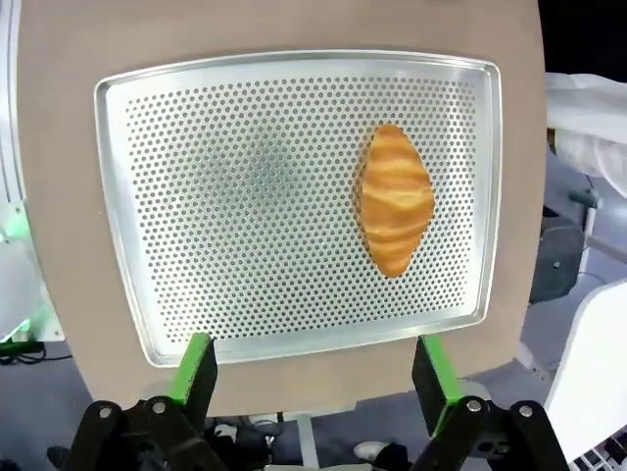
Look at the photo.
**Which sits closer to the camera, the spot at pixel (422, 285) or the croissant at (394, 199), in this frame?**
the croissant at (394, 199)

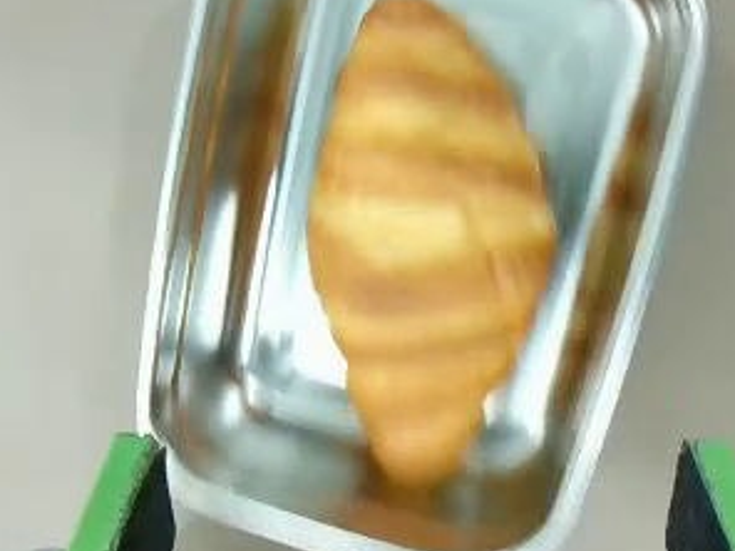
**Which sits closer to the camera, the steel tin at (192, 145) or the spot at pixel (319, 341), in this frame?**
the steel tin at (192, 145)

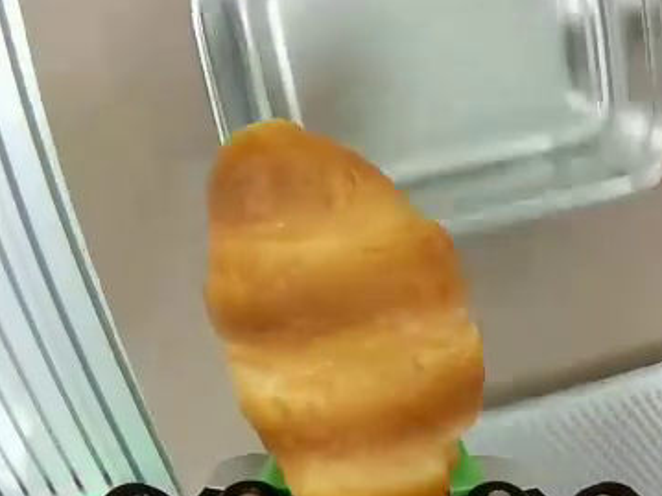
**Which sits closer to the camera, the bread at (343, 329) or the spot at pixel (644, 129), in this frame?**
the bread at (343, 329)

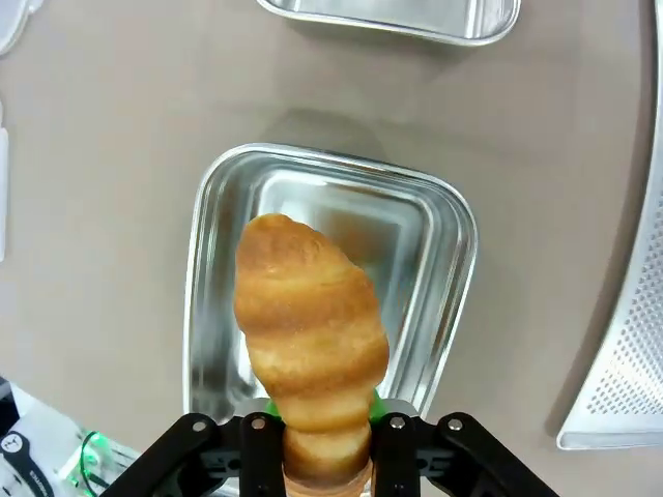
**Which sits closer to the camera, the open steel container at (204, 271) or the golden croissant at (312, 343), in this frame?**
the golden croissant

